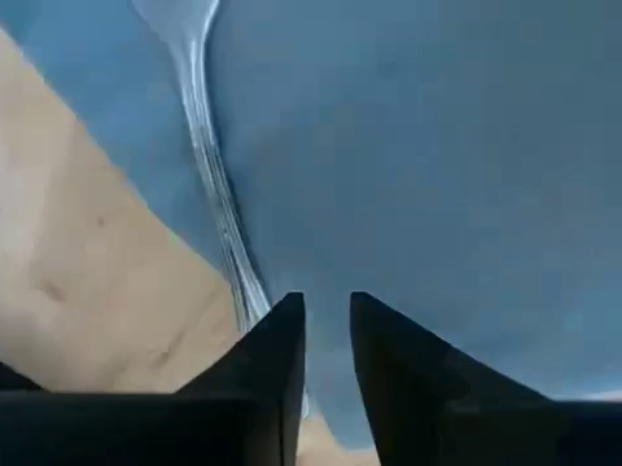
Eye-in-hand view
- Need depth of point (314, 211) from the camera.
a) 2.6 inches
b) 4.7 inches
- b) 4.7 inches
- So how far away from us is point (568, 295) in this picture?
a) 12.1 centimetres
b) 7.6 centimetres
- a) 12.1 centimetres
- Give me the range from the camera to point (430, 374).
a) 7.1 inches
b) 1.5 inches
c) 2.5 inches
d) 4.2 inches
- c) 2.5 inches
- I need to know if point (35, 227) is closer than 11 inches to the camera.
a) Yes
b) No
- a) Yes
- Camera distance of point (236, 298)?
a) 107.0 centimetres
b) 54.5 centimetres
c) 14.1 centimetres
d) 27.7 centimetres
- c) 14.1 centimetres
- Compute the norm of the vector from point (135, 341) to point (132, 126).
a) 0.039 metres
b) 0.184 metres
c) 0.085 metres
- c) 0.085 metres
